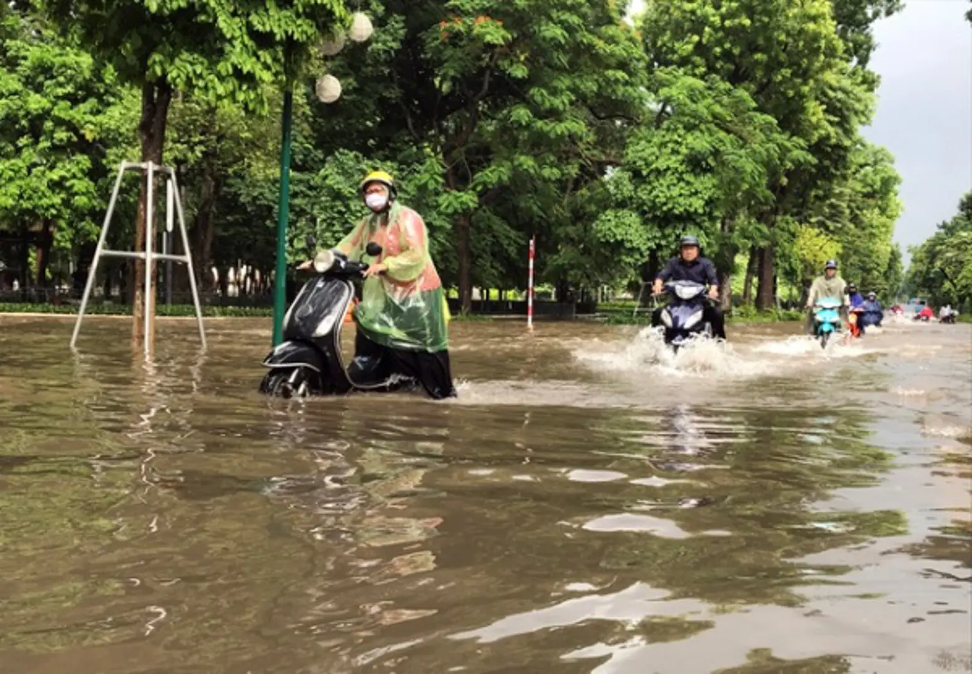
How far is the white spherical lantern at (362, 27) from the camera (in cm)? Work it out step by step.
Edges: (360, 11), (360, 42)
True size ≈ 33.5 cm
Size in the image = 42 - 11 = 31 px
Focal length ≈ 990 px
Distance = focal length * true size / size in the image = 990 * 33.5 / 31 = 1069.8 cm
